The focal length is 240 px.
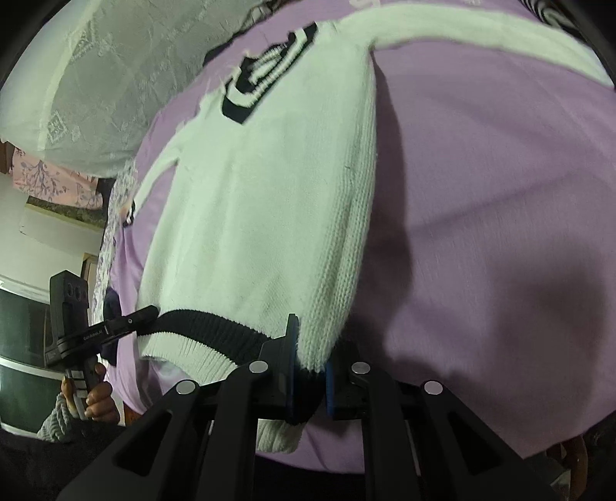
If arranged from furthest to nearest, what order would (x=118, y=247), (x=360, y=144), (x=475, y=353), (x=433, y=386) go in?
(x=118, y=247) → (x=360, y=144) → (x=475, y=353) → (x=433, y=386)

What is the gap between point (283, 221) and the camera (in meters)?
0.159

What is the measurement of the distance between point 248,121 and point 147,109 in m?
0.806

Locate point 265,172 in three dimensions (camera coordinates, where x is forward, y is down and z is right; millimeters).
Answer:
(186, -75, -37)

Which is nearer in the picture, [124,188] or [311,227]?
[311,227]

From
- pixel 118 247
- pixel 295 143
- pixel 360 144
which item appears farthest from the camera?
pixel 118 247

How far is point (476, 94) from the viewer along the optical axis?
10.1 centimetres

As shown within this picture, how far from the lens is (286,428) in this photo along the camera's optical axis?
0.299 feet

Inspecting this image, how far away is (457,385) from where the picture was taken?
8.5 cm

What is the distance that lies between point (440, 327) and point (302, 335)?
0.065 meters

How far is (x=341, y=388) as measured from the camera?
0.071 meters

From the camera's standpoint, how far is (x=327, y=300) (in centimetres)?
9.9

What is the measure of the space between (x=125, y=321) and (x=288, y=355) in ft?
0.778

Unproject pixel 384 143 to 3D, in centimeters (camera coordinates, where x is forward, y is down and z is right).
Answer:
(13.7, -7.8, 4.9)

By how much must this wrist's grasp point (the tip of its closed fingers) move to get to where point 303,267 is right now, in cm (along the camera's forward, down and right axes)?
(0.9, -3.3, -0.5)

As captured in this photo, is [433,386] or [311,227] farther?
[311,227]

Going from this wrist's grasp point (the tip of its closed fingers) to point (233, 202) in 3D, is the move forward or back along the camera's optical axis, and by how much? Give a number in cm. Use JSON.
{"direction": "forward", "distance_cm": 7.2}

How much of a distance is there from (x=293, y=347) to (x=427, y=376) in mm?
67

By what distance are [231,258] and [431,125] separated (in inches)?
6.85

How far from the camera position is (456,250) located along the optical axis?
3.98 inches

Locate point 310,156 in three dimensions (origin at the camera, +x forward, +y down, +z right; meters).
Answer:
(0.161, -0.077, 0.000)

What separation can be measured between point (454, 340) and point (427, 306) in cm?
2.2

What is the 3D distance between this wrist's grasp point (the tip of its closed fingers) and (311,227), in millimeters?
59

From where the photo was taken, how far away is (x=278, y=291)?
14.4cm

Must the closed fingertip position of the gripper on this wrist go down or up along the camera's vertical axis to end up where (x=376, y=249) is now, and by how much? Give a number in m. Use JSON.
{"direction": "up", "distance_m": 0.043}

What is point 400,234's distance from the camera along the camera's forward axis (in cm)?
12.0

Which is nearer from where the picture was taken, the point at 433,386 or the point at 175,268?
the point at 433,386
